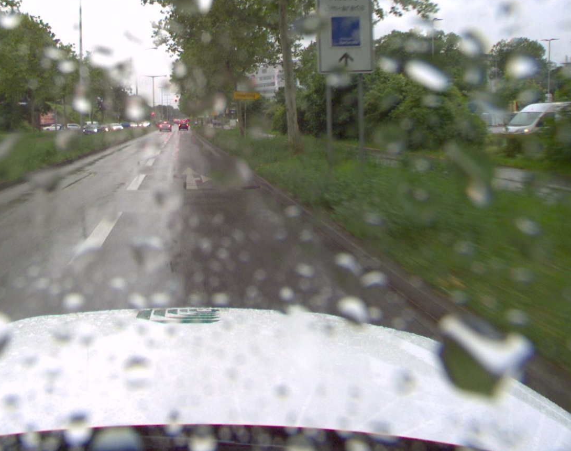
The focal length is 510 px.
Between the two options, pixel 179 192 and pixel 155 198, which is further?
pixel 179 192

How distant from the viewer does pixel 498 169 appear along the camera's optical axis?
15790mm

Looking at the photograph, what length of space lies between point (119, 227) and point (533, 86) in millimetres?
36918

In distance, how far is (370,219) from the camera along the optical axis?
246 inches

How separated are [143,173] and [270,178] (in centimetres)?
462

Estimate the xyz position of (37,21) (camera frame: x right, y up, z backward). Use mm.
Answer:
(-22157, 17597, -39899)

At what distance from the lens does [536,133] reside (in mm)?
16855

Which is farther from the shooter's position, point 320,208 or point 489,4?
point 489,4

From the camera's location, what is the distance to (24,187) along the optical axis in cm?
1096

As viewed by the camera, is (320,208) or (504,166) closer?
(320,208)

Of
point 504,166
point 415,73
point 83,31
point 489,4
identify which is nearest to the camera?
point 489,4

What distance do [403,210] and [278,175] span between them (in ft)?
17.2

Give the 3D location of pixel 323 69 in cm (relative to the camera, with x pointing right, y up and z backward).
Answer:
(72, 302, -1005)

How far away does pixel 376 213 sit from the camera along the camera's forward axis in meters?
6.09

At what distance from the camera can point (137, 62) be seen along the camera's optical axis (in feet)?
184

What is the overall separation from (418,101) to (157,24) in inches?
652

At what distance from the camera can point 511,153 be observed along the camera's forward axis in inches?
786

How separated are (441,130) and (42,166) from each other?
1607 centimetres

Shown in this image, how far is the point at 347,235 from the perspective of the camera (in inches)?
265

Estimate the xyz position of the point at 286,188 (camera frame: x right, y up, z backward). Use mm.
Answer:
(-57, 729, -10311)

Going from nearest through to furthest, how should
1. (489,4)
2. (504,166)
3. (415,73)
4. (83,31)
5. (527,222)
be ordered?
(527,222) < (489,4) < (504,166) < (83,31) < (415,73)

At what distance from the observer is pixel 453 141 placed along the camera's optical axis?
22.6 m

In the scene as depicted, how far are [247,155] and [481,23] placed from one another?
901cm
